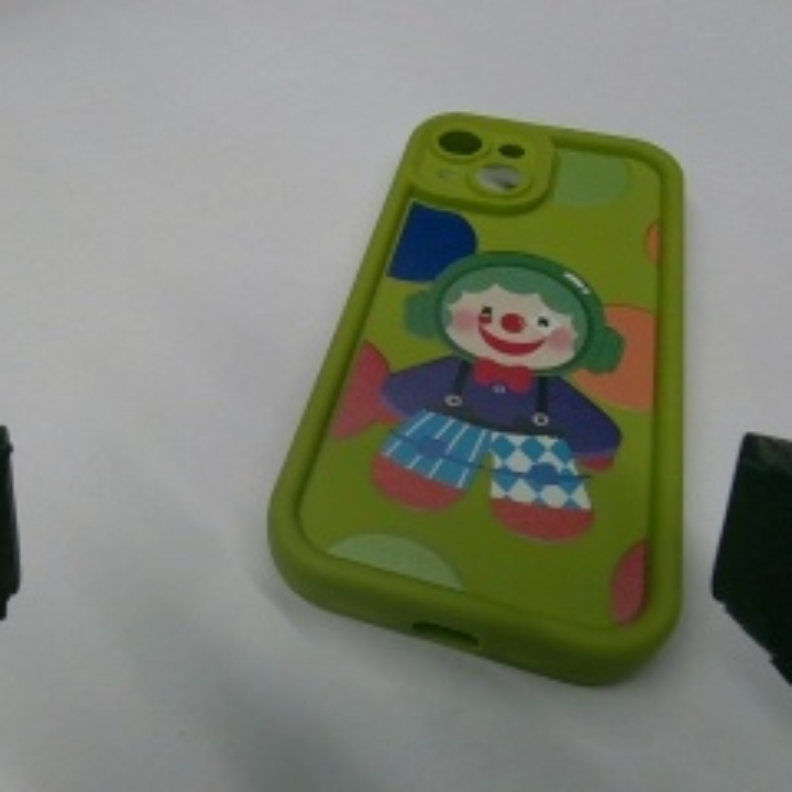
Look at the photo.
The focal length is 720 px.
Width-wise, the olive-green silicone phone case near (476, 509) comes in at 75 mm.
